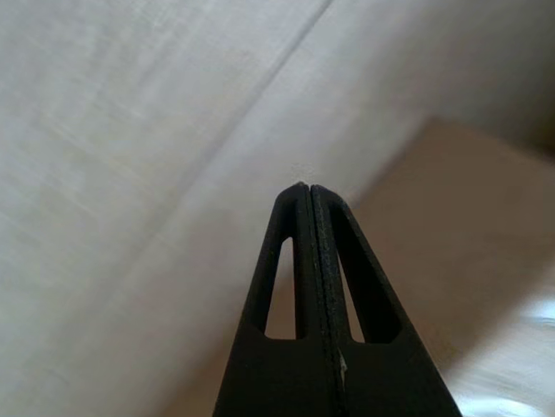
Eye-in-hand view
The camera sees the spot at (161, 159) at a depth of 22.2 centimeters.
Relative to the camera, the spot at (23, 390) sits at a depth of 26.2 centimeters.
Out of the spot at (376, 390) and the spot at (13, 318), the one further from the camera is the spot at (13, 318).
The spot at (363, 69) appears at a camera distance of 22.5 centimeters.
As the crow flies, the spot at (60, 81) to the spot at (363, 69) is 13.9 centimeters.
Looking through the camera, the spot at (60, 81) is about 20.2 centimeters away.
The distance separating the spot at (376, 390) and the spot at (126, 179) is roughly 18.1 centimeters.
